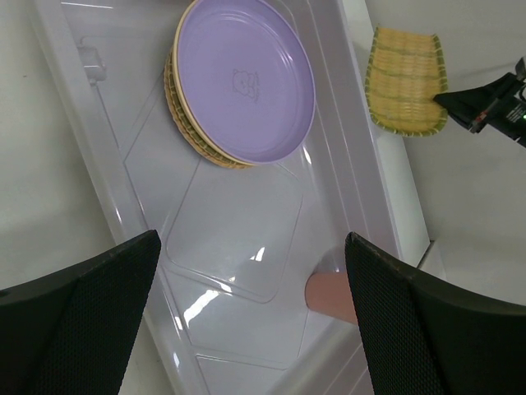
Q: fingertips—the round yellow woven plate near 191,117 distance? A rough figure will do. Don't use digits.
A: Twenty-one centimetres
Q: Does the lavender plate near 245,73 lie closer than 40 centimetres to the tips of the claw?
A: Yes
